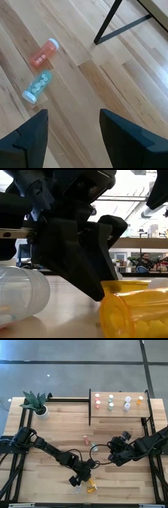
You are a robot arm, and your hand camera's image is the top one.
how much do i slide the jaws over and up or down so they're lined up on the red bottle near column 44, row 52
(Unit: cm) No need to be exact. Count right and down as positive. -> [-5, -1]
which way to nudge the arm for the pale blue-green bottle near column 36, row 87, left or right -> left
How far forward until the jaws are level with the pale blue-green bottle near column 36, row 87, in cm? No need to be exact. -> 16
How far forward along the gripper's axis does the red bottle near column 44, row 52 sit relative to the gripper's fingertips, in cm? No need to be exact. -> 23
